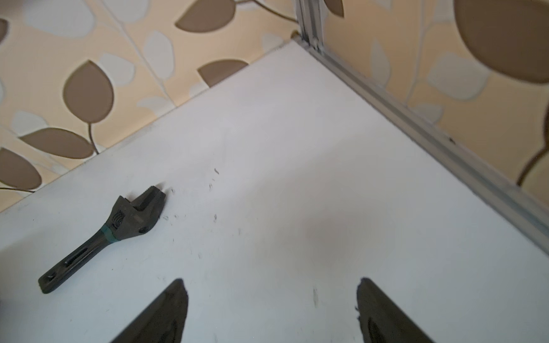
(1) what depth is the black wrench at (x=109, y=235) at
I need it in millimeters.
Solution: 285 millimeters.
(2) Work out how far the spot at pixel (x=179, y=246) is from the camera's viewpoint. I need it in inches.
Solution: 10.1 inches.
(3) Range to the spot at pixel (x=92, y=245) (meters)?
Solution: 0.286 meters.
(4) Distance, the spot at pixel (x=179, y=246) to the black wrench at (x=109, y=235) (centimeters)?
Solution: 11.2 centimeters.
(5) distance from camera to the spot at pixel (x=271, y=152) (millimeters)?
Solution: 291 millimeters.
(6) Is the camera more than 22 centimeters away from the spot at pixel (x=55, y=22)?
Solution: Yes.
